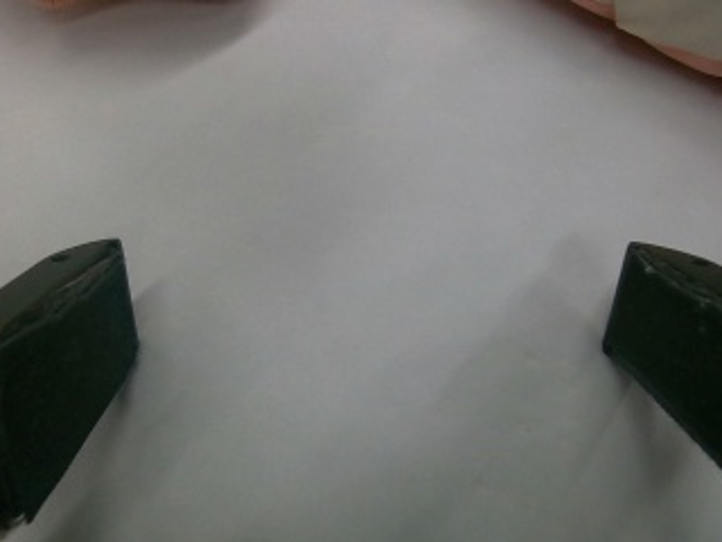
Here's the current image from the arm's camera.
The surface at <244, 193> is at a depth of 0.111 m.
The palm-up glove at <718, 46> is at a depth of 0.125 m.
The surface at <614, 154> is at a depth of 0.123 m.
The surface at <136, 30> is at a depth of 0.129 m.
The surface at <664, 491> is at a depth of 0.093 m.
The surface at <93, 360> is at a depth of 0.071 m.
